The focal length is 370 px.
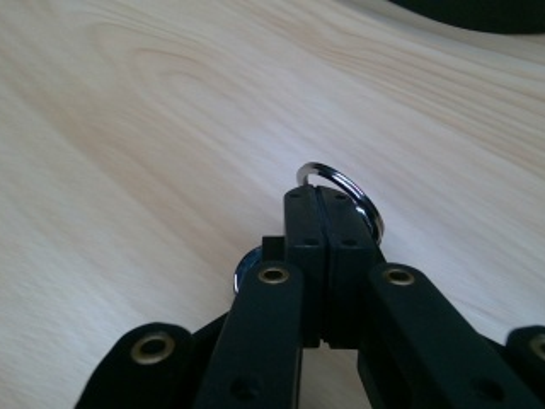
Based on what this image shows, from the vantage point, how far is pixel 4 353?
10.8 cm

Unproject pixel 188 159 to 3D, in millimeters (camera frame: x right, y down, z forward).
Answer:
(-30, -16, 134)

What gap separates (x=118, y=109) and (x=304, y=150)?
7.6 centimetres

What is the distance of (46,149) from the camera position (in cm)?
14.1

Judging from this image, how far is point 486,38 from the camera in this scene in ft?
0.488

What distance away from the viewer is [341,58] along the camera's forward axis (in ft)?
0.492

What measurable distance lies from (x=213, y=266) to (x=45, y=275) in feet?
0.175

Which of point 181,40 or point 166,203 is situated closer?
point 166,203

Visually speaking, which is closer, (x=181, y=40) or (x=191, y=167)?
(x=191, y=167)

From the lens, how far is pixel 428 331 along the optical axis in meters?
0.057

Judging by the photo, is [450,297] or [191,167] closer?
[450,297]

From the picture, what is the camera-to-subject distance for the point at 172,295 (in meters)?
0.112

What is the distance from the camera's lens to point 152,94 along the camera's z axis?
14.9cm

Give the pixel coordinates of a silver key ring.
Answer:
(348, 186)

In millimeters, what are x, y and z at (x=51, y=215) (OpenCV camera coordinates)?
(-75, 4, 128)

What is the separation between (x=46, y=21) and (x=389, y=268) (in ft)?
0.630

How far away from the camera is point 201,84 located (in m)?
0.149

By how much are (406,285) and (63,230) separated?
0.110 metres
